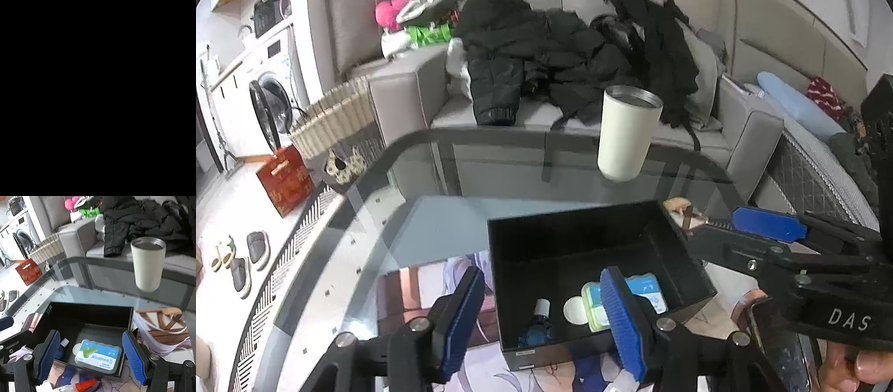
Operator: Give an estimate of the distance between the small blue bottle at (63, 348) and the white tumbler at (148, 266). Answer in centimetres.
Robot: 25.6 centimeters
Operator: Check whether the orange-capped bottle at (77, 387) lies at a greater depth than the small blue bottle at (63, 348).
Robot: No
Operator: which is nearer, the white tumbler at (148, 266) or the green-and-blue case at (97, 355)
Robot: The green-and-blue case
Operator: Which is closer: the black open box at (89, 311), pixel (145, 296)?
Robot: The black open box at (89, 311)
